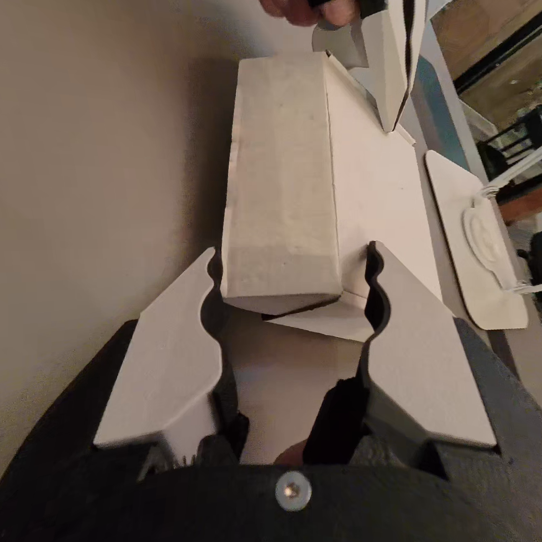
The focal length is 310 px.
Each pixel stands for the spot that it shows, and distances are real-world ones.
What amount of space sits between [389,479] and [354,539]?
0.035 ft

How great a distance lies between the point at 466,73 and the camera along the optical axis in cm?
147.8

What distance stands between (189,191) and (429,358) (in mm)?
150

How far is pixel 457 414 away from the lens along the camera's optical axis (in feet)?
0.201

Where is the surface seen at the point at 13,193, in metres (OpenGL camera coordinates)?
(-0.102, 0.031, -0.135)

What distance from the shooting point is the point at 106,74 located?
0.572 feet

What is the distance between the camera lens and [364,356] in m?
0.077

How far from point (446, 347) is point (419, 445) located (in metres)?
0.028

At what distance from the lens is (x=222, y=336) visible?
0.160 metres

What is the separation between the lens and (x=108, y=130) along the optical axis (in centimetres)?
16.5

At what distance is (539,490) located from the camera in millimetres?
48

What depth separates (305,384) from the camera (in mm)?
177

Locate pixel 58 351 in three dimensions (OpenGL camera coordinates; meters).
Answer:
(-0.080, -0.031, -0.125)

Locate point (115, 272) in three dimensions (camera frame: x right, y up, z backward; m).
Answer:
(-0.068, -0.001, -0.145)

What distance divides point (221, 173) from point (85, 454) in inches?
6.45

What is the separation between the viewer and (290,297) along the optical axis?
127mm
